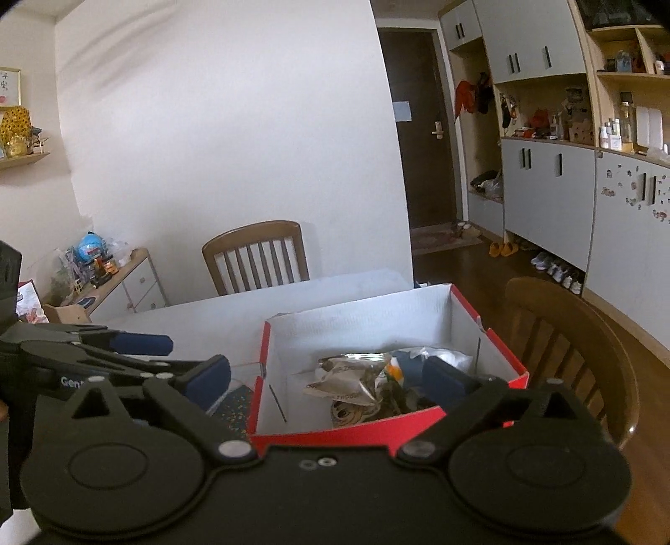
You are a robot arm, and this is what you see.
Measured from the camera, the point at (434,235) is 2.96m away.
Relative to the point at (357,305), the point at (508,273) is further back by 1.68m.
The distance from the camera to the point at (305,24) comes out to 1.02m.
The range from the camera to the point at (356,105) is 1.22m.
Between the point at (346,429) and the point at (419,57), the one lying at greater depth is the point at (419,57).
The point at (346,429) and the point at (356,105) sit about 1.35m from each other.
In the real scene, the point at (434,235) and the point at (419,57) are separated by 1.88m, point to point.
